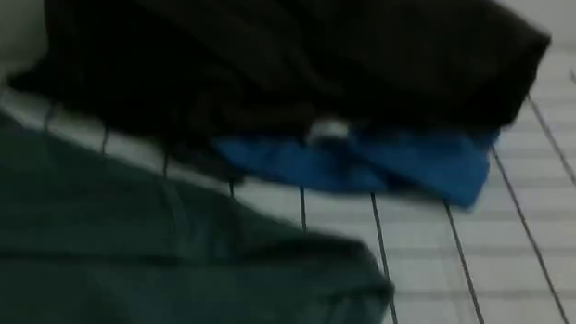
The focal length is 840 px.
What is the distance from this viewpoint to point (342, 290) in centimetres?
41.3

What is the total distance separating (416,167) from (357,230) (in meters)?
0.055

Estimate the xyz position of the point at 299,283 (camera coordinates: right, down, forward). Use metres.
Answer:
(0.006, 0.061, 0.418)

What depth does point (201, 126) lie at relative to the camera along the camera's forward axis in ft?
1.628

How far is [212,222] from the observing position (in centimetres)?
44.6

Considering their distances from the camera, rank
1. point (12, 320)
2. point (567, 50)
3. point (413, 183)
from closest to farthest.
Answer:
point (12, 320) < point (413, 183) < point (567, 50)

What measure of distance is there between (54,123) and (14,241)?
0.112 metres

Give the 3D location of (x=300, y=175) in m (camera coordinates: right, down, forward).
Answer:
(0.007, 0.008, 0.477)

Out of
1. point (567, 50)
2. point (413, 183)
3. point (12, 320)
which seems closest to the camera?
point (12, 320)

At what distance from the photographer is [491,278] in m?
0.425

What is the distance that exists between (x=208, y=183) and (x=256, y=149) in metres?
0.036

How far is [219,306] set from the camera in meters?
0.406

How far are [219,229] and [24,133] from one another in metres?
0.138

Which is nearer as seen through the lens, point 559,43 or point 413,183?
point 413,183

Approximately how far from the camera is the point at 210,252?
434 millimetres

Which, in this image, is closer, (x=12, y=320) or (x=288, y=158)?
(x=12, y=320)

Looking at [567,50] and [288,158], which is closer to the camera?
[288,158]

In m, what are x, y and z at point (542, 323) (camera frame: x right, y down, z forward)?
(0.123, 0.078, 0.404)

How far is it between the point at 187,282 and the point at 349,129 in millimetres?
146

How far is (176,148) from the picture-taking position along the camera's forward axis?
19.74 inches

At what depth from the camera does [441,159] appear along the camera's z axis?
0.479 metres

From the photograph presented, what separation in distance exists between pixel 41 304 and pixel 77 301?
17mm

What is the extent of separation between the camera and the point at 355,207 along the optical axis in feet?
1.515
